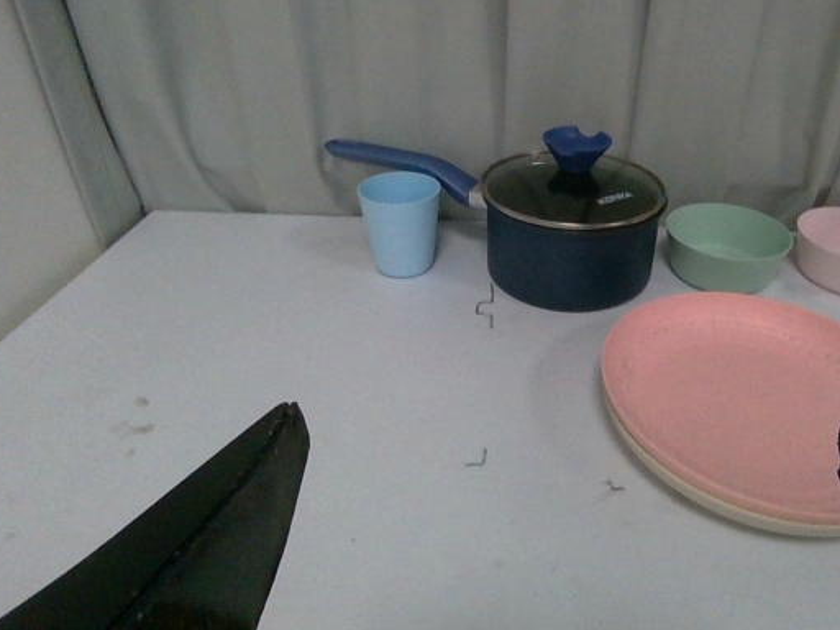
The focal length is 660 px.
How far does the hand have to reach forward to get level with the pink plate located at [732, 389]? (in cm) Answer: 29.6 centimetres
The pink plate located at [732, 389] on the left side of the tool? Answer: No
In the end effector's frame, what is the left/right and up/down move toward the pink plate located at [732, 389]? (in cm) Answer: Right: 16.3 centimetres; down: 24.7 centimetres
